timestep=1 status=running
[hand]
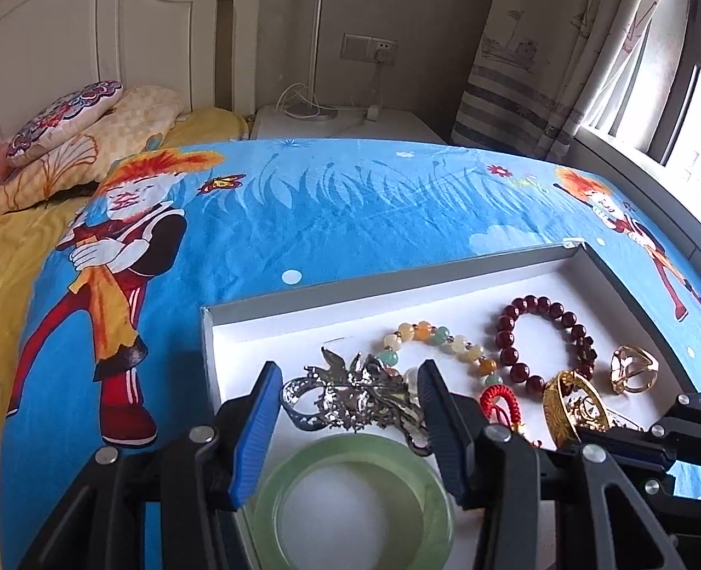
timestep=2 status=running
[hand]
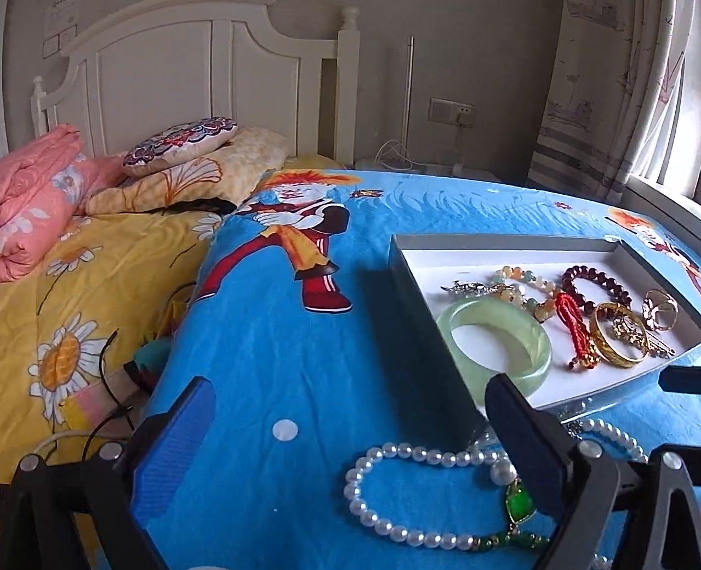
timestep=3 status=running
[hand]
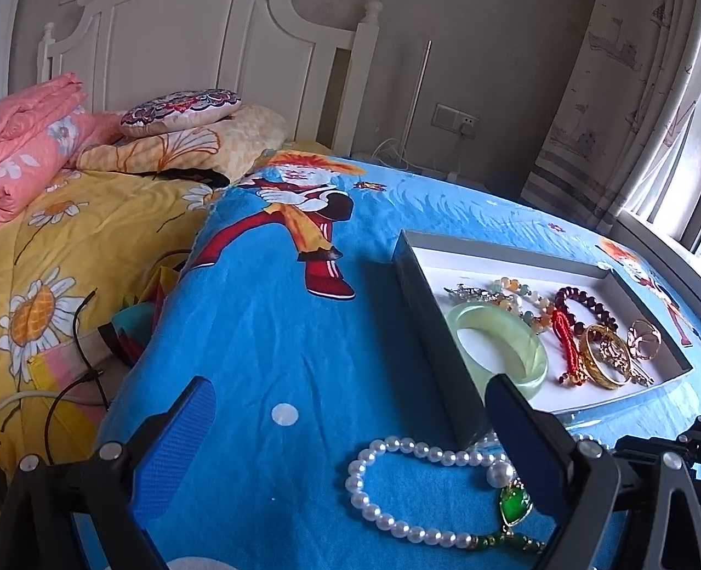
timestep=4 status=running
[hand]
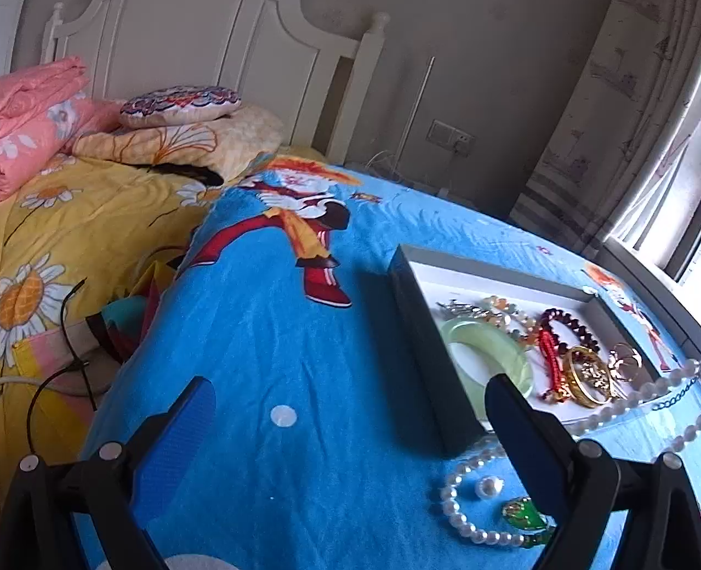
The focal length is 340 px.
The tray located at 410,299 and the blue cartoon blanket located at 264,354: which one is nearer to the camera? the blue cartoon blanket
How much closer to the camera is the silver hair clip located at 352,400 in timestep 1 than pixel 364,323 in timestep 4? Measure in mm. 70 mm
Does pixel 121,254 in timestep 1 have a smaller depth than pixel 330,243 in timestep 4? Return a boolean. true
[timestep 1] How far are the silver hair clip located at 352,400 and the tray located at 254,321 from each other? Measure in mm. 63 mm
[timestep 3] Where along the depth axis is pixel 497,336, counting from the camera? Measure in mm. 218 mm
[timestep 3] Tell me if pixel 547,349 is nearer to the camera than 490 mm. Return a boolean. true
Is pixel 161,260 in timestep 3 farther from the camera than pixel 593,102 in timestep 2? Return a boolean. false
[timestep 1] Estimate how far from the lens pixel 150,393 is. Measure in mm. 146 mm
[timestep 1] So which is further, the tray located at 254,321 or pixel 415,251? pixel 415,251
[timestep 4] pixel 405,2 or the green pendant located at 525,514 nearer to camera the green pendant located at 525,514
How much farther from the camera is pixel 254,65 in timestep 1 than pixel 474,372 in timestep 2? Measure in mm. 648 mm
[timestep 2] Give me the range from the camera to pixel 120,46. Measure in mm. 843 mm
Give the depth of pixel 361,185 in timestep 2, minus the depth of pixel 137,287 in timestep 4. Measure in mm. 143 mm
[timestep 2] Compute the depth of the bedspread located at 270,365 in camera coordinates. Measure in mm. 191 mm
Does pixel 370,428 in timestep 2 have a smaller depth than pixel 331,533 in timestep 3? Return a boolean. false
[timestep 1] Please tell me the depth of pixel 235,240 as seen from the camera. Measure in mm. 233 mm
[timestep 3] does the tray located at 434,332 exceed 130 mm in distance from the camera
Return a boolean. true
